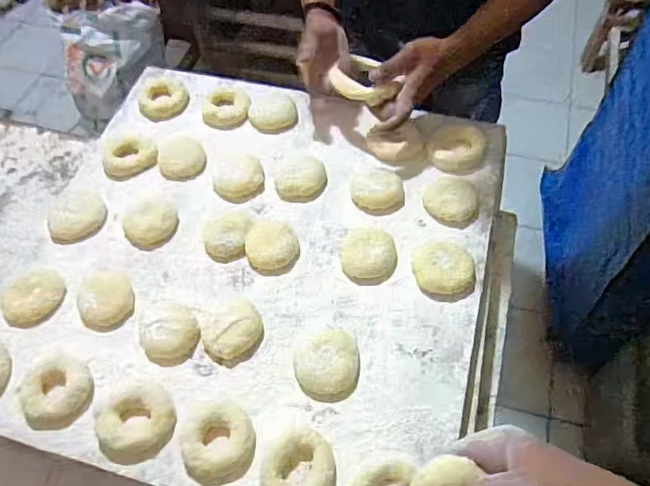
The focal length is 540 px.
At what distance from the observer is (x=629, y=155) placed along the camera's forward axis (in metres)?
1.19

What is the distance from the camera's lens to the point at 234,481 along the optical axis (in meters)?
0.55

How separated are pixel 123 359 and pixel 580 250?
1.15 metres

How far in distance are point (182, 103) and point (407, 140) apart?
0.36 metres

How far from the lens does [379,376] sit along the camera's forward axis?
0.60 metres

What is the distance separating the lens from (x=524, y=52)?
2.44 meters

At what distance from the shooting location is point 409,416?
569 mm

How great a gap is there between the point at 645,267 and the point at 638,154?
0.794 ft

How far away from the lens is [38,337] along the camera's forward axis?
2.113ft

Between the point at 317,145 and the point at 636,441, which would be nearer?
the point at 317,145

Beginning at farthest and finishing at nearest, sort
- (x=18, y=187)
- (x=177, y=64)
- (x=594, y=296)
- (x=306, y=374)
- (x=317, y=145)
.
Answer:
(x=177, y=64) > (x=594, y=296) > (x=18, y=187) > (x=317, y=145) > (x=306, y=374)

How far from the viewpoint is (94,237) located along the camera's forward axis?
0.73 metres

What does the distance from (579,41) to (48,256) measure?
8.200 ft

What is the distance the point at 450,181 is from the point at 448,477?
435mm

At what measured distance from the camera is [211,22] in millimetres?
1944

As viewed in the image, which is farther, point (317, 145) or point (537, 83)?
point (537, 83)

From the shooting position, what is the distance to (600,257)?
1.26 m

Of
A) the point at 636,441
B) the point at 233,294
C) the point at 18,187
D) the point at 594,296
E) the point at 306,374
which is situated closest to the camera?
the point at 306,374

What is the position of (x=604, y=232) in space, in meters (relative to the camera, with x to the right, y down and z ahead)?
(0.646, -0.024, 1.255)

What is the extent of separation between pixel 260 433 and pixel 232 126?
46.4 centimetres

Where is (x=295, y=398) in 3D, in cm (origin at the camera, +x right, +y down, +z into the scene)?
(-3.1, 16.9, 58.6)

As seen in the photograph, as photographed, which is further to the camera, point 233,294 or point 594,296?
point 594,296

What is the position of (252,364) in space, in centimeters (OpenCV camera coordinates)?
(-8.1, 13.8, 61.2)
